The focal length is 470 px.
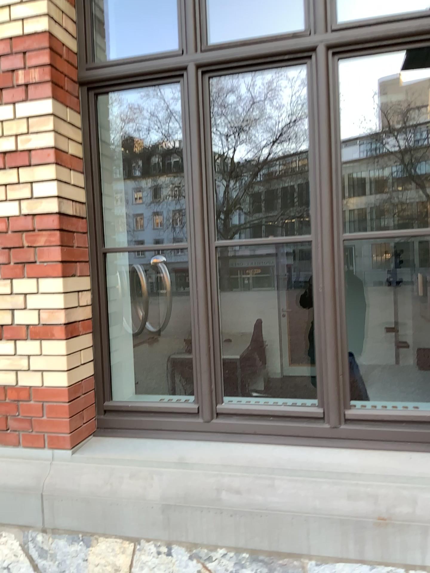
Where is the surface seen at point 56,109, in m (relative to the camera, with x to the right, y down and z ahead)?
(-0.70, -0.75, 2.10)

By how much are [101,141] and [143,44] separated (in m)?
2.08

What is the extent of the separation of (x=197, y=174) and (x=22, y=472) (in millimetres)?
1546

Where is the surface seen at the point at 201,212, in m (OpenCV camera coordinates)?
(-0.06, -0.31, 2.16)

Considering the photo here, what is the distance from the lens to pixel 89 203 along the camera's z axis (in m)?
2.31

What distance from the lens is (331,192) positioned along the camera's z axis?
6.62 feet

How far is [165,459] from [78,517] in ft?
1.42

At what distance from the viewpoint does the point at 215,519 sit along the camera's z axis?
1.85m

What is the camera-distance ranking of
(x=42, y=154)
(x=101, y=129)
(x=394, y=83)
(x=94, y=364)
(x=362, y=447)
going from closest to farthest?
(x=362, y=447) < (x=42, y=154) < (x=94, y=364) < (x=101, y=129) < (x=394, y=83)

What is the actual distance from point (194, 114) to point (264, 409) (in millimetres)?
1377

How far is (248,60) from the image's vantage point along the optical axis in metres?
2.08

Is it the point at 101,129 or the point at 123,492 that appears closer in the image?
the point at 123,492

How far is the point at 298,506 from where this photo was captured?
5.86 ft

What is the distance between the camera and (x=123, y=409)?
7.58ft

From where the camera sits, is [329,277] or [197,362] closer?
[329,277]

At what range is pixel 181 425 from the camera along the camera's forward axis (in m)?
2.22

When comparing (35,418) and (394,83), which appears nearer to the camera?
(35,418)

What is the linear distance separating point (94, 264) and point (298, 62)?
4.33 ft

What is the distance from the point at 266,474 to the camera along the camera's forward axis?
1871 millimetres

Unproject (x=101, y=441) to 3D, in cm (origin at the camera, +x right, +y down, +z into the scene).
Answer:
(-53, 75, 221)

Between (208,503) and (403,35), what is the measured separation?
2.04m

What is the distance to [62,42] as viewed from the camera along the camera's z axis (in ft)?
7.15

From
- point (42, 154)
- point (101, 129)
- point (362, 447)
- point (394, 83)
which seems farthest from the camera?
point (394, 83)
